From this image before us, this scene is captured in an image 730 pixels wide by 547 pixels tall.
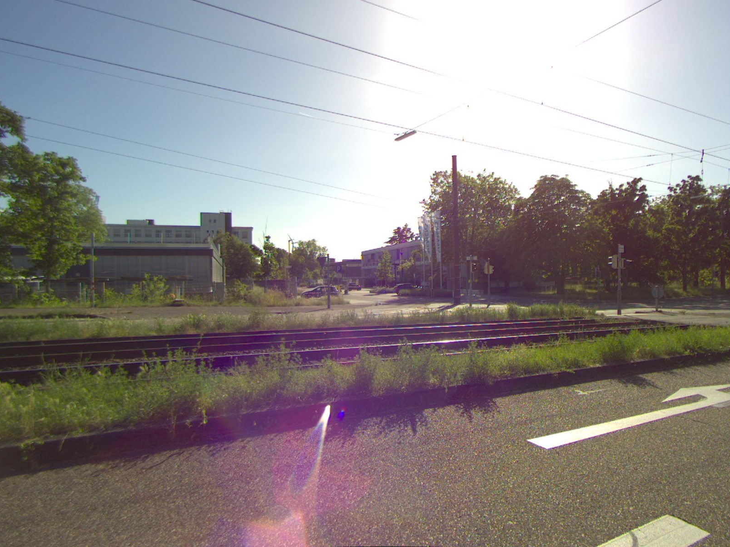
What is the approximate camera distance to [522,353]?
22.4 feet

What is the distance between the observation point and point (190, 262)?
4467 centimetres

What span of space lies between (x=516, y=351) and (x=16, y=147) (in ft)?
91.4

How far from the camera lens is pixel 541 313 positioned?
17.6 m

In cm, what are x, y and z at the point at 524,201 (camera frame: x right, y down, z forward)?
(1748, -760, 4825)

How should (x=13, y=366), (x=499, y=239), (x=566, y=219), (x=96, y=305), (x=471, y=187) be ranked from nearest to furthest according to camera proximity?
(x=13, y=366) < (x=96, y=305) < (x=566, y=219) < (x=499, y=239) < (x=471, y=187)

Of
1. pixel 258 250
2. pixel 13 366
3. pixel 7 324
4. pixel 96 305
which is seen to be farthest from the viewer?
pixel 258 250

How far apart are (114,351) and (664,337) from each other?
1045cm

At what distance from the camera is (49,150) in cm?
2390

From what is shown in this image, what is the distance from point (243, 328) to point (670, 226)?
48.2 meters

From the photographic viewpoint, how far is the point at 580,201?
45.6 m

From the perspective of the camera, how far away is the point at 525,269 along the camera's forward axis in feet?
156

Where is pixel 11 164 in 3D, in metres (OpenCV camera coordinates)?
(-17.50, -5.18, 23.34)

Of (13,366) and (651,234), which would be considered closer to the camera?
(13,366)

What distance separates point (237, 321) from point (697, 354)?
10.8 m

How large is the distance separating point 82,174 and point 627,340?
86.6 feet

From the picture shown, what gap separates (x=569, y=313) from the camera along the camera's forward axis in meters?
18.2

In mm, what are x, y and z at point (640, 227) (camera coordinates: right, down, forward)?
(33301, -5394, 52666)

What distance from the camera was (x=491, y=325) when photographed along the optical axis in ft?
43.5

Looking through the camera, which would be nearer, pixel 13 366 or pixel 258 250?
pixel 13 366

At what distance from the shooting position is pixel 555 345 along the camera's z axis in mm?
7721

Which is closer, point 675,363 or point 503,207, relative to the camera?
point 675,363

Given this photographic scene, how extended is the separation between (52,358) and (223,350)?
2.82 metres
